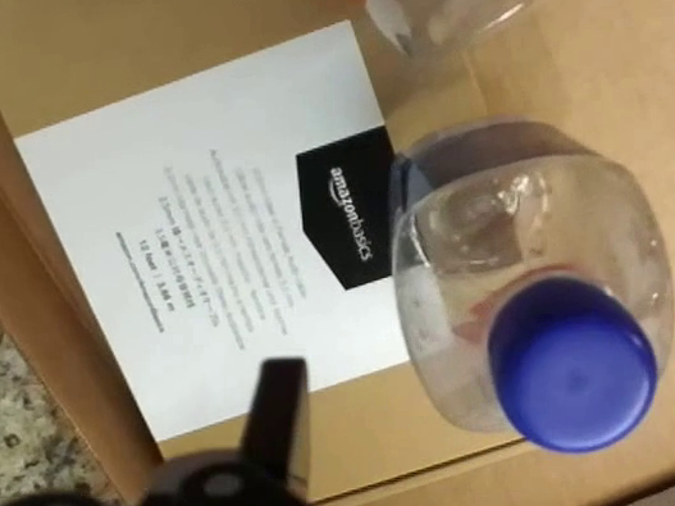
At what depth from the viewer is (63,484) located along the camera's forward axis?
41.5 centimetres

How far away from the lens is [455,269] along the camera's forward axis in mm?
205

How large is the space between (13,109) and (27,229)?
0.06 m

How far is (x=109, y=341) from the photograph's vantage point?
361 millimetres

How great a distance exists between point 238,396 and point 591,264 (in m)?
0.20

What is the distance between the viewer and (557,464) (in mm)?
395

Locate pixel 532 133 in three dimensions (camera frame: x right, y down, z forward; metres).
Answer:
(0.051, -0.031, 0.246)

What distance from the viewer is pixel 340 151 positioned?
0.34m

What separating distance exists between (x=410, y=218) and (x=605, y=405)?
0.243 ft

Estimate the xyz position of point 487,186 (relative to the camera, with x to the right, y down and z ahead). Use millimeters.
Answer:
(34, -15, 211)

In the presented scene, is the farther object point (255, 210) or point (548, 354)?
point (255, 210)

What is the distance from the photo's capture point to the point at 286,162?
0.34 m

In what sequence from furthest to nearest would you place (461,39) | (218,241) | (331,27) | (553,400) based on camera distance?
1. (218,241)
2. (331,27)
3. (461,39)
4. (553,400)

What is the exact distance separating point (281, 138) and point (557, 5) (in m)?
0.11

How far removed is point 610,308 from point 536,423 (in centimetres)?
2.6

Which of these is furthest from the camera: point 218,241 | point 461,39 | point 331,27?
point 218,241

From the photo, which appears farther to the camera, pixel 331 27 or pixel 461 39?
pixel 331 27

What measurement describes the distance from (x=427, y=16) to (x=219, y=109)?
0.11 metres

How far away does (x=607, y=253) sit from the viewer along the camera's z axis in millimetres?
198

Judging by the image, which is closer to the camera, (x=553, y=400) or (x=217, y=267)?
(x=553, y=400)

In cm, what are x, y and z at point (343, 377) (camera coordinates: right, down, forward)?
(0.3, 4.8, 36.3)

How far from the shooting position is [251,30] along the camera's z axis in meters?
0.33

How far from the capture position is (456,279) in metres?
0.20
